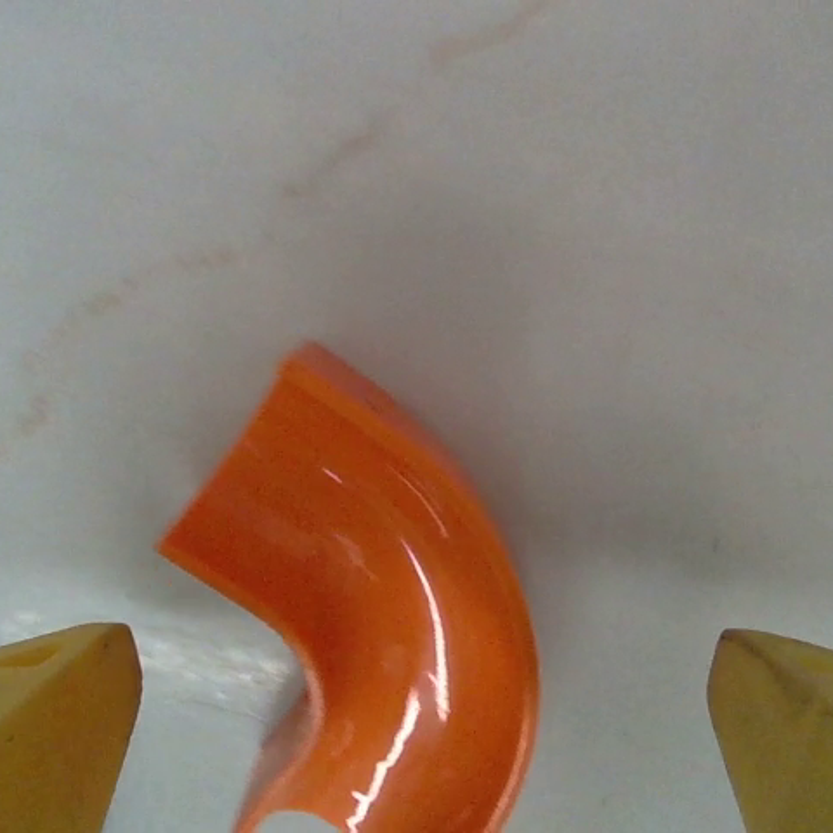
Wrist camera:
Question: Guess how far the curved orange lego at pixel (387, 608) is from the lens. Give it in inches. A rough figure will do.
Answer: Around 4 inches.

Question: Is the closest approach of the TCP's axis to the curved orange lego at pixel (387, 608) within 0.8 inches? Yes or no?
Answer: Yes.

